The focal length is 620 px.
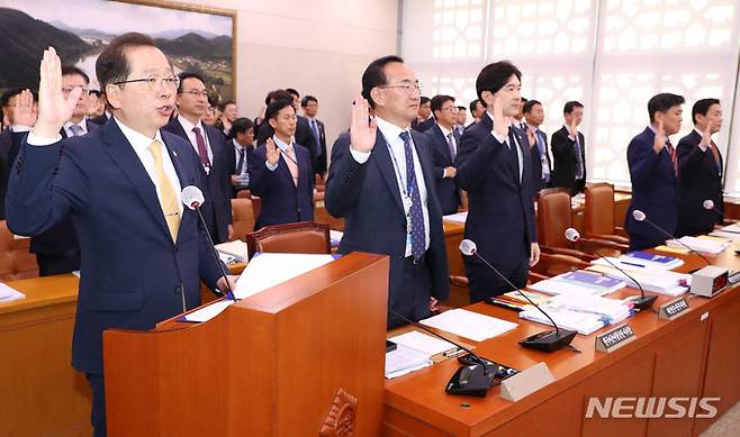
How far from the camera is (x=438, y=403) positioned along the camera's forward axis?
142 centimetres

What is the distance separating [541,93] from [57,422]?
295 inches

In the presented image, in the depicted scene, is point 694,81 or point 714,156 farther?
point 694,81

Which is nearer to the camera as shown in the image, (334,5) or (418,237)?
(418,237)

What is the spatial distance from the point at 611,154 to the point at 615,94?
0.76m

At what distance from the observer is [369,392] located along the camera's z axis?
1293 mm

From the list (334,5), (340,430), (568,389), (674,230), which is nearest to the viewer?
(340,430)

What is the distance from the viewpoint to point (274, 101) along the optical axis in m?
4.08

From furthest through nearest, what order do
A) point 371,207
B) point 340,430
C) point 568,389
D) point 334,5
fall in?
point 334,5
point 371,207
point 568,389
point 340,430

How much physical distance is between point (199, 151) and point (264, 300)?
2.95 meters

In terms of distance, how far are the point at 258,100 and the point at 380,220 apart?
692cm

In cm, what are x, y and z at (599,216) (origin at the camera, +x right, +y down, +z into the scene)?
(165, -2, 448)

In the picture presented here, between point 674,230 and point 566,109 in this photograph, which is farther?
point 566,109

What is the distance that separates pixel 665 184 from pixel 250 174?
2593mm

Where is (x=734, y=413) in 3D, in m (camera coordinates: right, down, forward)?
(1.69, 0.90, 2.88)

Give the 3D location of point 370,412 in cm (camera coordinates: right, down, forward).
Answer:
(0, 41, 132)

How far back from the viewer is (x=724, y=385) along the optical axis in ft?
8.95

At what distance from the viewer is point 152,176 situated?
1.62 meters

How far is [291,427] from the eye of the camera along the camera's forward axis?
38.1 inches

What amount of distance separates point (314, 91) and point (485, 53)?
2.59m

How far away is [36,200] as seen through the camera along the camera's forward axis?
1329 millimetres

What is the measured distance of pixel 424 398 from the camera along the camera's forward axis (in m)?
1.44

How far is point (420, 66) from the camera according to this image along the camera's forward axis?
10047 millimetres
